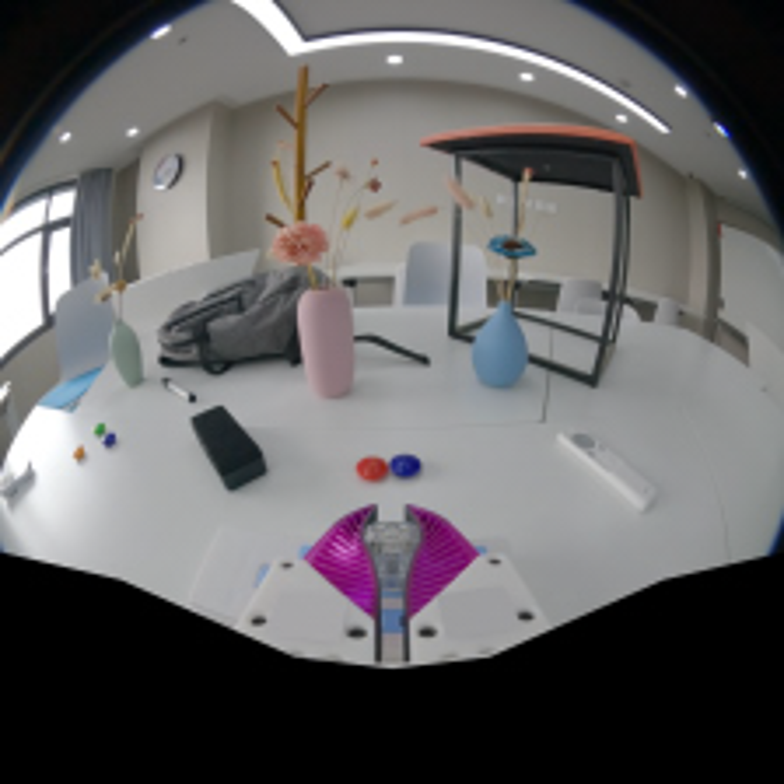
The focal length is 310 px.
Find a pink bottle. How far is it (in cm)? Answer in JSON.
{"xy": [323, 316], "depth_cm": 38.6}
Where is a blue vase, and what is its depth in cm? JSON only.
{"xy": [498, 355], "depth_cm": 42.9}
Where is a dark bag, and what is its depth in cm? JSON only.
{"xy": [253, 316], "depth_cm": 51.5}
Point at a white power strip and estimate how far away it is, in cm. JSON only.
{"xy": [614, 470], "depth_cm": 25.5}
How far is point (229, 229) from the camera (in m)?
2.27
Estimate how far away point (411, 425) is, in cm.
38.1
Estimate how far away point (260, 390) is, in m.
0.47
